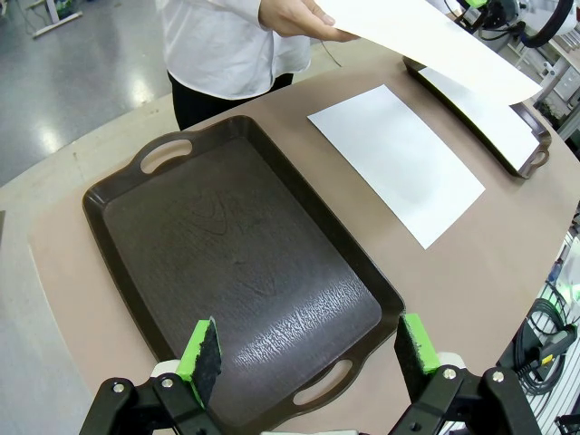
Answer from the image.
Can you tell how far the point at (163, 66) is from the camera (millimetres)? A rough figure will do. Tell me briefly. -> Depth: 1803 millimetres.
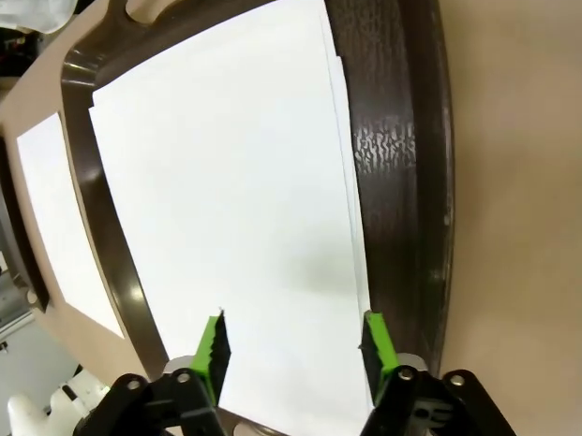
Can you tell how far the point at (569, 258) is from the camera (millimetres)? A rough figure will do. Tell me briefly. -> Depth: 116 millimetres.
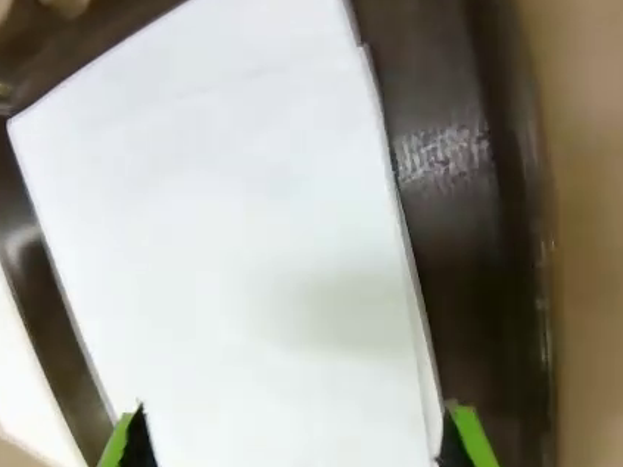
Can you tell how far the point at (611, 168) is from the camera (millimetres)? A rough figure will do. Tell me briefly. -> Depth: 119 millimetres.
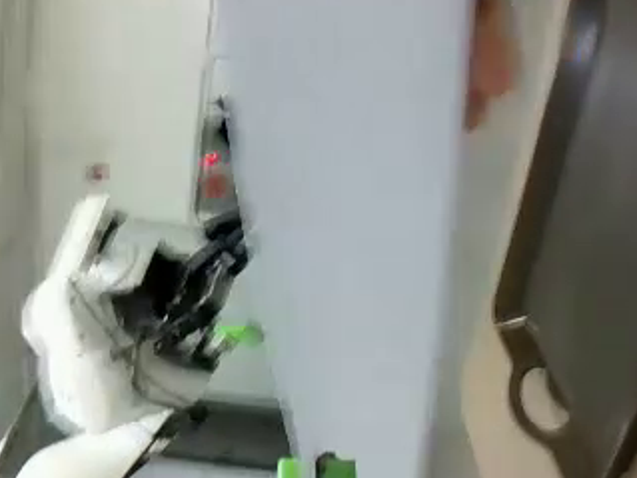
Can you tell how far the point at (96, 41) is from the camera (millimetres)? A rough figure will do. Tell me briefly. -> Depth: 3904 millimetres.
